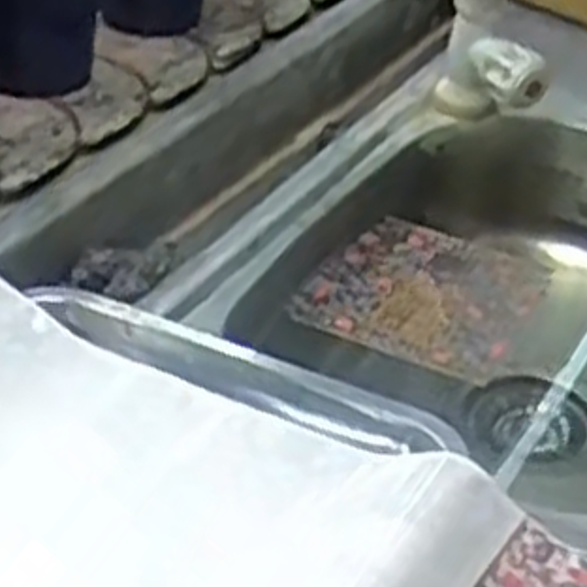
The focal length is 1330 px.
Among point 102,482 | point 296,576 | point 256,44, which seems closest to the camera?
point 296,576

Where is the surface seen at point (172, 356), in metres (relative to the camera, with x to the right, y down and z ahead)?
(-0.058, 0.030, 0.640)

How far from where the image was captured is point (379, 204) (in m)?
0.890

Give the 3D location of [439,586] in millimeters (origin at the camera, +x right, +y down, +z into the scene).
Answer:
(56, 113, 510)

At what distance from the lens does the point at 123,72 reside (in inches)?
36.44

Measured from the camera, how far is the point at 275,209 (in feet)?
2.665

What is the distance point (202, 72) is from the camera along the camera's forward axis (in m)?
0.922

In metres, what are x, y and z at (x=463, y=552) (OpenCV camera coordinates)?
(0.068, 0.104, 0.528)

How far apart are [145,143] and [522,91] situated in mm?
276

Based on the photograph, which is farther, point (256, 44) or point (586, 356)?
point (256, 44)

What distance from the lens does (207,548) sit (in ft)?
1.733

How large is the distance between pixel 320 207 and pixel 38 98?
19.6 centimetres

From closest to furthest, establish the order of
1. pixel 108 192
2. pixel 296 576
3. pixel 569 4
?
1. pixel 296 576
2. pixel 108 192
3. pixel 569 4

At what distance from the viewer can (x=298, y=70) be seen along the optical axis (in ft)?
3.022

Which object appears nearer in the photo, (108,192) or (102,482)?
(102,482)

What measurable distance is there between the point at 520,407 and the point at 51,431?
0.317 meters

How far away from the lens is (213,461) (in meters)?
0.585

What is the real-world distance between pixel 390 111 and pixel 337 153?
0.075m

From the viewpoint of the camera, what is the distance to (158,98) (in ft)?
2.892

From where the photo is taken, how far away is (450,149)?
0.954 m

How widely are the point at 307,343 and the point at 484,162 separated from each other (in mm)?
262

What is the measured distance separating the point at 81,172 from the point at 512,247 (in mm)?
290

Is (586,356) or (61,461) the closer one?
(61,461)
